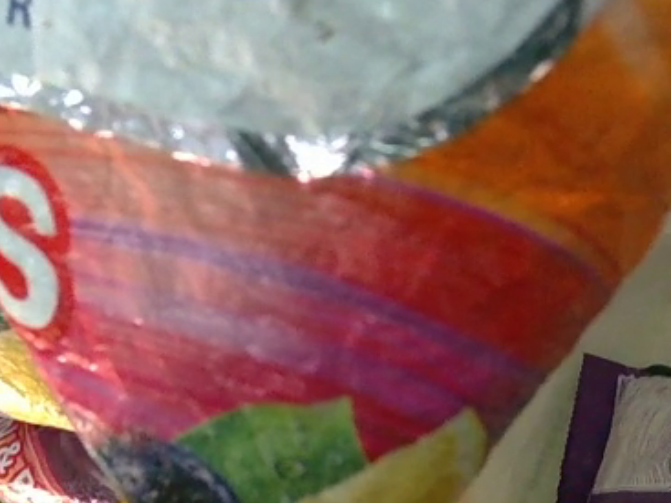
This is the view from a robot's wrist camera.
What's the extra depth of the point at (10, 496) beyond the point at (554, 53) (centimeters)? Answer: 6.5 centimetres
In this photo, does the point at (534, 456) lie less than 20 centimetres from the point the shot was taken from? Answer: no
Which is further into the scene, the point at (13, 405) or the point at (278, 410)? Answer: the point at (13, 405)
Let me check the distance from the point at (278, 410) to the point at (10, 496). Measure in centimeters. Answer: 8.1 centimetres
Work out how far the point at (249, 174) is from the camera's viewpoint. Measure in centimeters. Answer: 4.6 centimetres
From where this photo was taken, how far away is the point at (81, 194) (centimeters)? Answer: 4.9 centimetres
